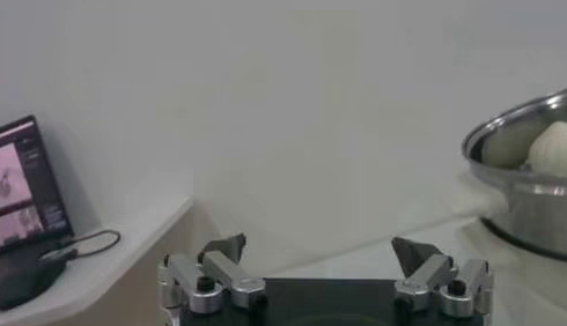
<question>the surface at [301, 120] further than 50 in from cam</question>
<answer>No</answer>
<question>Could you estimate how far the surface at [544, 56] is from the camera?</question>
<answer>Roughly 61.3 cm from the viewpoint.</answer>
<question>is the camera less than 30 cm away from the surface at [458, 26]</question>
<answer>No</answer>
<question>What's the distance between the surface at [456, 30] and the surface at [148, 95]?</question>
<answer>That's roughly 57.7 cm.</answer>
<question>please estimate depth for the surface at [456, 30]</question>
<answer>Its depth is about 63.0 cm.</answer>
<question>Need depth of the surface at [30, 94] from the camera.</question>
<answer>78.1 cm.</answer>
